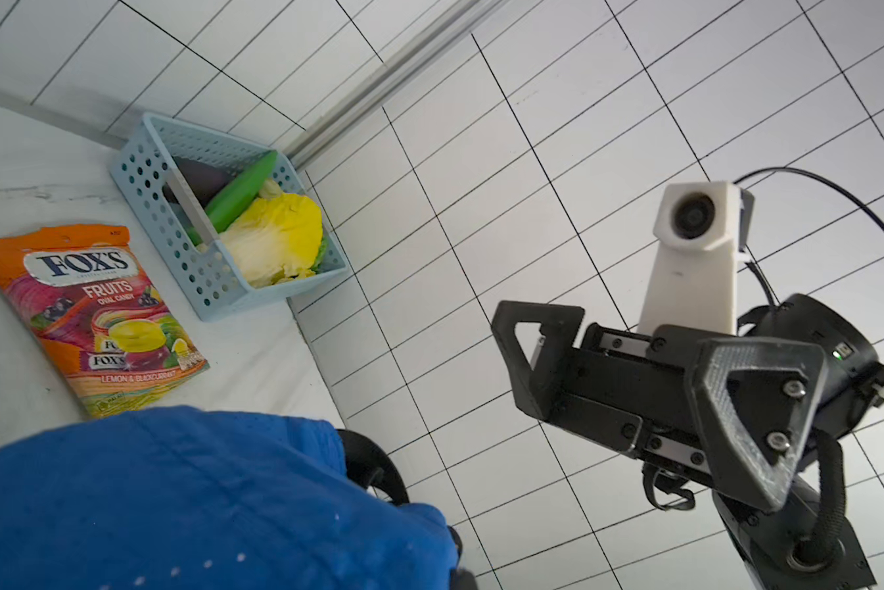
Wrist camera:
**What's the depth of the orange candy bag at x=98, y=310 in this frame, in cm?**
37.5

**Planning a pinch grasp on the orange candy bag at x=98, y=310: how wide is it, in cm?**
11.6

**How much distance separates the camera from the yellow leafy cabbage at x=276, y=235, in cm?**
57.7

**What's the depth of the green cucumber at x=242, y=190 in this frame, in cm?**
60.7

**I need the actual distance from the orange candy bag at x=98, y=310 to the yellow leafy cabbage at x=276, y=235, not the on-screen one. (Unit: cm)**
24.4

